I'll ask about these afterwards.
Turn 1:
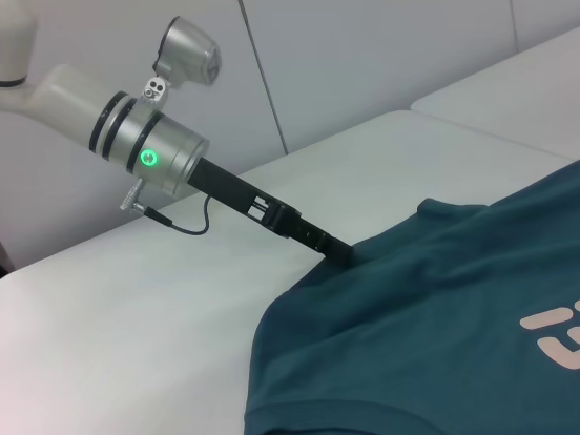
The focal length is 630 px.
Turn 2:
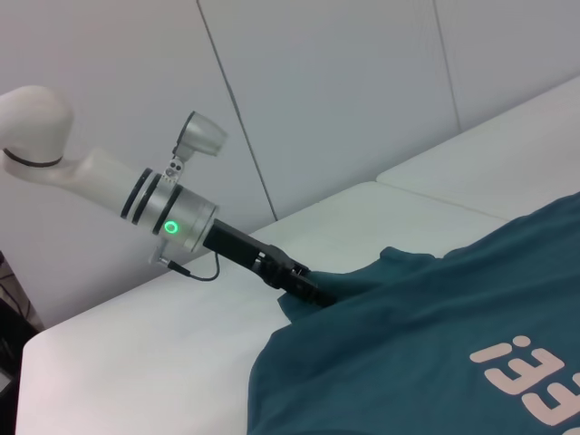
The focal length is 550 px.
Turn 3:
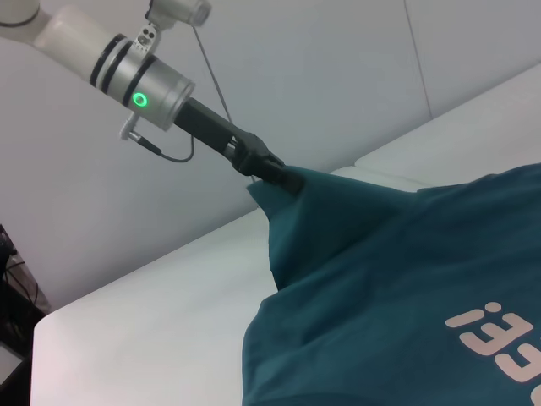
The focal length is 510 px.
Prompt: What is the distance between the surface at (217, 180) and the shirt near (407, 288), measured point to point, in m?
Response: 0.444 m.

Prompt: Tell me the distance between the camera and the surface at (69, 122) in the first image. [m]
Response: 0.470 m.

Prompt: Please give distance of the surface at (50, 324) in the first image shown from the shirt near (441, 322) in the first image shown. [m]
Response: 0.390 m.

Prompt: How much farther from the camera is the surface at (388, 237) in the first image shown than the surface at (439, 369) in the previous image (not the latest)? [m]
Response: 0.128 m.

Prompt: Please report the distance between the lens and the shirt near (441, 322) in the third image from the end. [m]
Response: 0.457 m.

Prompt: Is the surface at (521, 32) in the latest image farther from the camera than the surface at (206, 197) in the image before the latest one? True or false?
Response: True.

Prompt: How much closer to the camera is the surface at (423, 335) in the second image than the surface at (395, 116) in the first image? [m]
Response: 0.378 m.

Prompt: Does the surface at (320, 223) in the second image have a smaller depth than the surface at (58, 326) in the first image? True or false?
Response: False.

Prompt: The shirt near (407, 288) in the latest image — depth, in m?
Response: 0.521 m.

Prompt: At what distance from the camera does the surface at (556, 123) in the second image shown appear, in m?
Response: 0.883 m.

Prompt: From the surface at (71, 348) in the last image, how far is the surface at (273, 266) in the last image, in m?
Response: 0.294 m.

